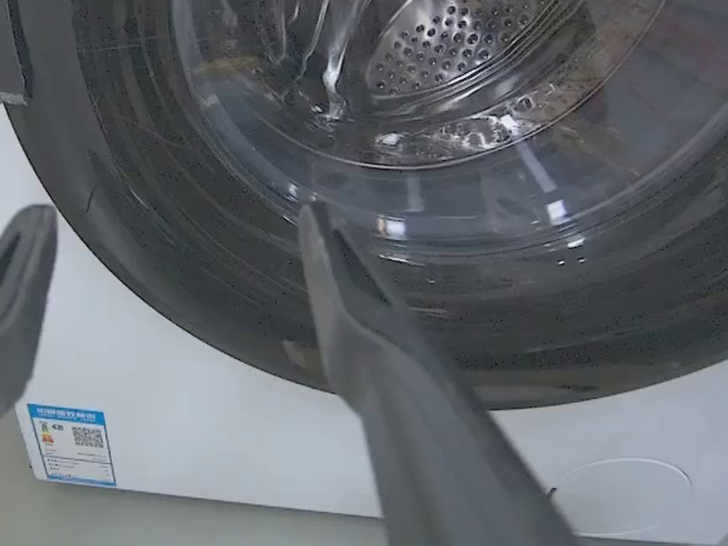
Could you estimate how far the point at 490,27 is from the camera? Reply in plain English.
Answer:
Relative to the camera, the point at 490,27 sits at a depth of 14.6 in.
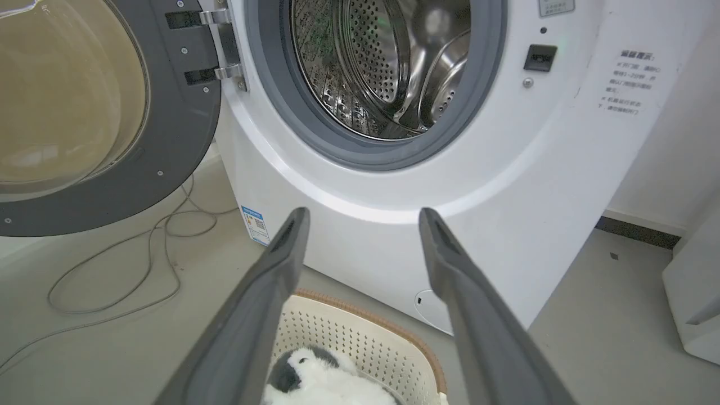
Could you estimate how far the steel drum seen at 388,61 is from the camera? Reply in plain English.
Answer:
Relative to the camera, the steel drum seen at 388,61 sits at a depth of 26.6 in.
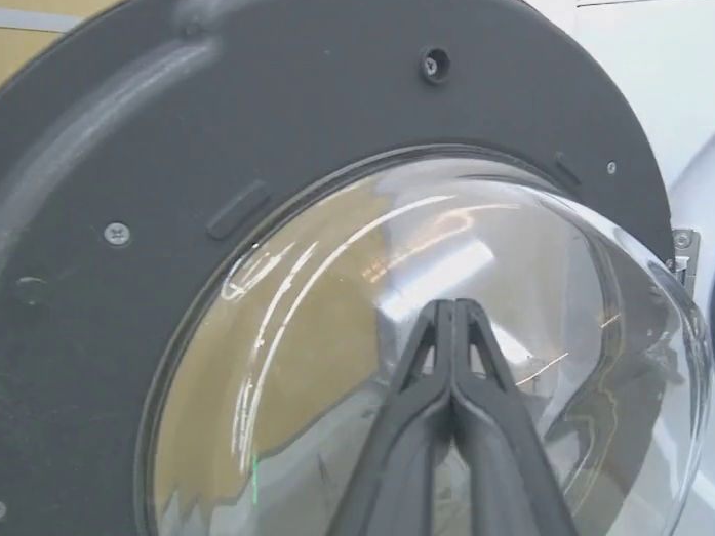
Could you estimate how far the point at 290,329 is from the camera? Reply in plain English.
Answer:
Relative to the camera, the point at 290,329 sits at a depth of 7.6 in.
